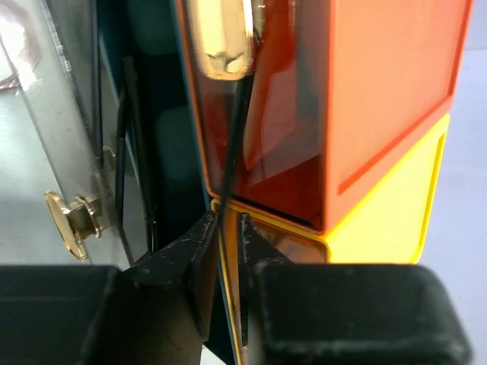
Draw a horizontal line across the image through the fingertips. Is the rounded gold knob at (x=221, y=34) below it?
no

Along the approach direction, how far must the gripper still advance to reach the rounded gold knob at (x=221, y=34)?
0.02 m

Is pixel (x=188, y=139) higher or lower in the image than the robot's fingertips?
higher

